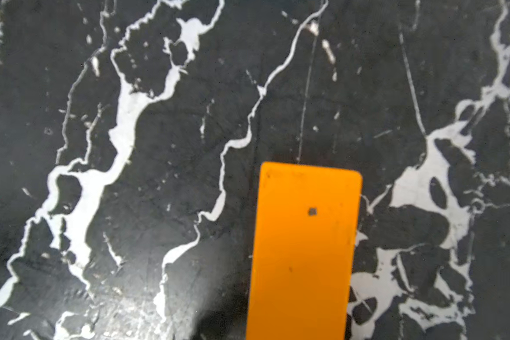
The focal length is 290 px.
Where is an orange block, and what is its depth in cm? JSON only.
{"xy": [307, 198], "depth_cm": 8.0}
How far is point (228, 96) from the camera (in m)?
0.094
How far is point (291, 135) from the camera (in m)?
0.094
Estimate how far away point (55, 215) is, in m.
0.098
